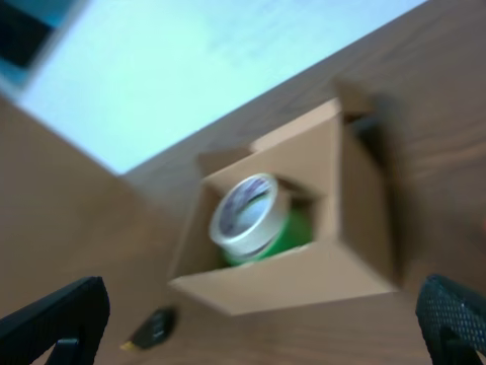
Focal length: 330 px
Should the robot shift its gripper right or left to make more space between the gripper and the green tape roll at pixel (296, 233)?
left
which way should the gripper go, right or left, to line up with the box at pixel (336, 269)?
right
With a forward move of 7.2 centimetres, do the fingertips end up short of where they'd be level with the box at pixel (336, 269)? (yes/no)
Yes
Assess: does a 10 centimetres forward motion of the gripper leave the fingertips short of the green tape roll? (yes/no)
Yes
